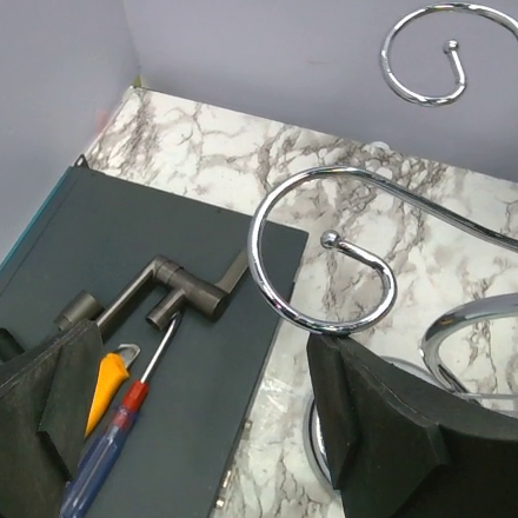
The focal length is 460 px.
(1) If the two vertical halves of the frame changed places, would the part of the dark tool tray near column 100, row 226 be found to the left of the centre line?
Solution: no
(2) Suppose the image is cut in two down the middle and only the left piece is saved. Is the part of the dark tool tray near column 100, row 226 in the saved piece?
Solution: yes
